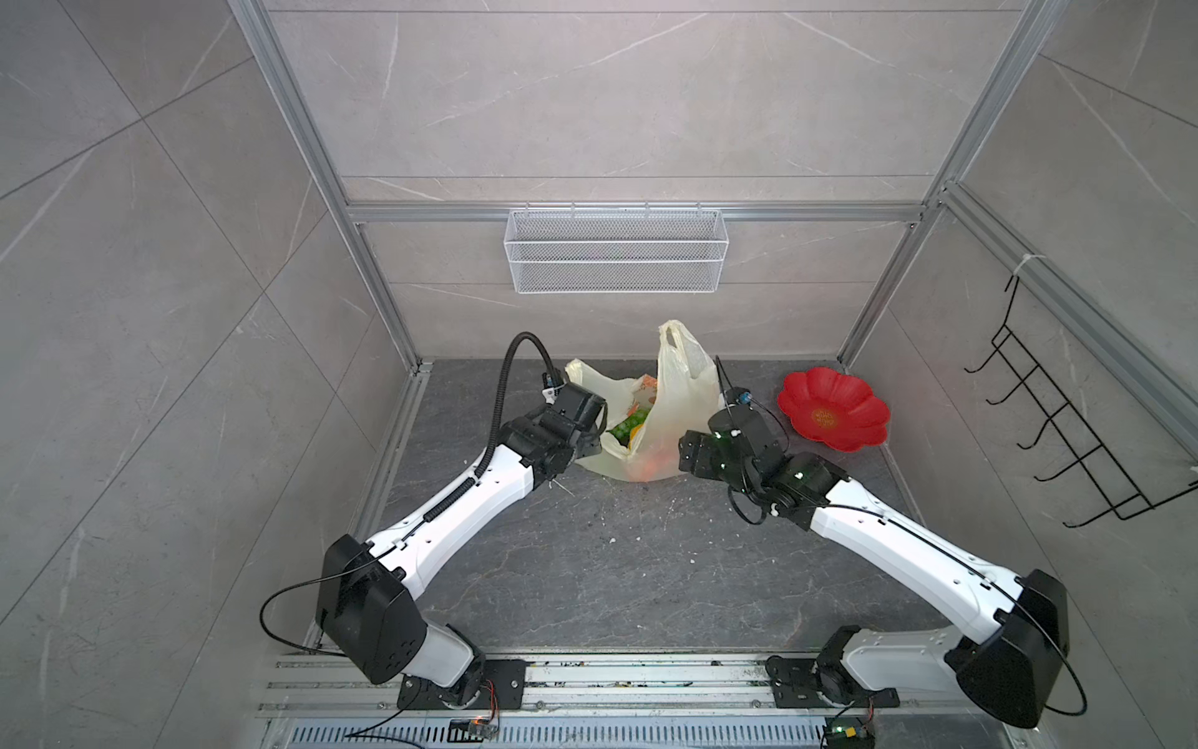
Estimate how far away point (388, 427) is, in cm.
115.0
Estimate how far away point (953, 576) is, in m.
0.435
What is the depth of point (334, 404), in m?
0.922
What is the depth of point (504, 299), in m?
1.119
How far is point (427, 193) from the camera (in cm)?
92.5
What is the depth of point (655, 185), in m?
0.898
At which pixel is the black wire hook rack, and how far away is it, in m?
(1125, 499), 0.592 m
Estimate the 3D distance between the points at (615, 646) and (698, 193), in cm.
87.3
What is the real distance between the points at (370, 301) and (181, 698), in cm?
78.2
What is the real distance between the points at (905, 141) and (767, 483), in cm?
74.6
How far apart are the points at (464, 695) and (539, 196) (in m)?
0.876
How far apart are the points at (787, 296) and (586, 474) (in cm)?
64.9
